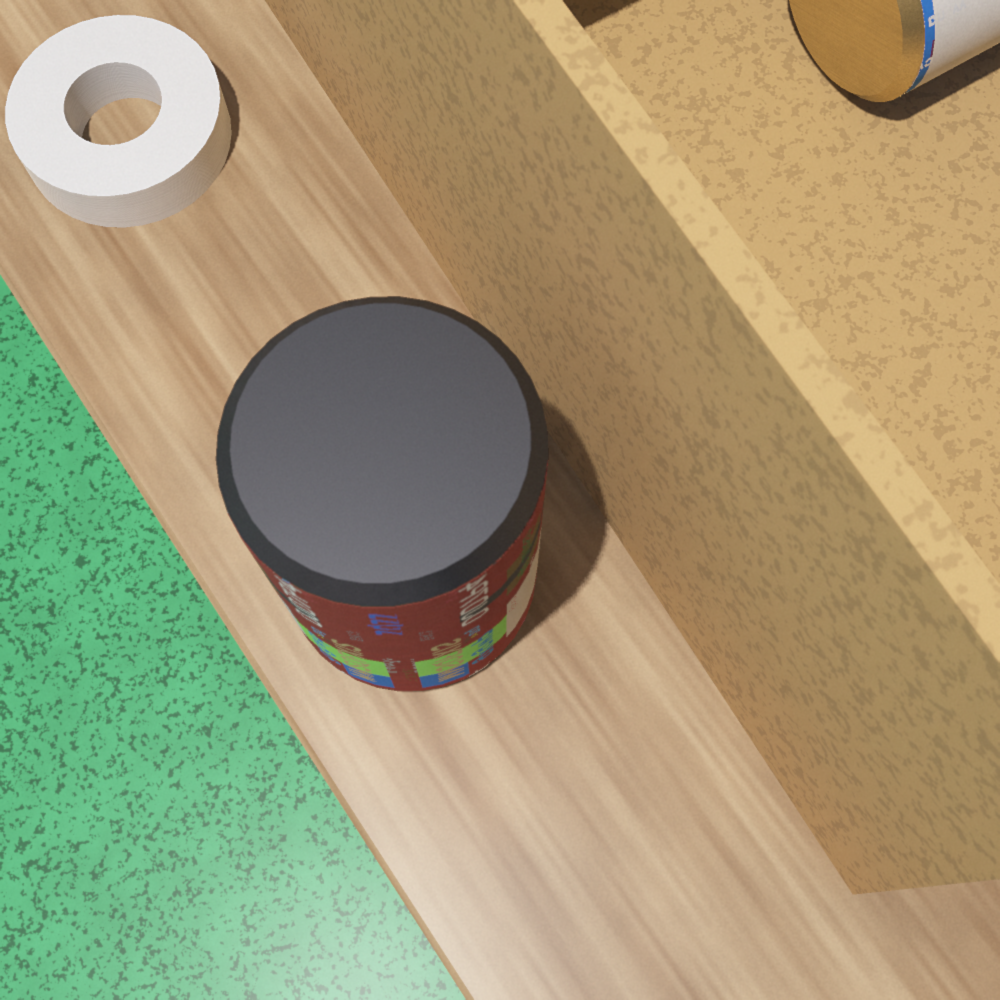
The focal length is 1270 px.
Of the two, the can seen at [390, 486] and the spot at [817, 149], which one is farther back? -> spot at [817, 149]
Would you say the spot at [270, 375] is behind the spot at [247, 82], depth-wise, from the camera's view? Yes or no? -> No.
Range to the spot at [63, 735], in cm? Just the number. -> 112.7
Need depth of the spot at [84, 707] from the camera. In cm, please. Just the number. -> 113.5
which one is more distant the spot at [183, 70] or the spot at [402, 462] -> spot at [183, 70]
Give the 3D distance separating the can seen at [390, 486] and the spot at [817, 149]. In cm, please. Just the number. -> 23.1
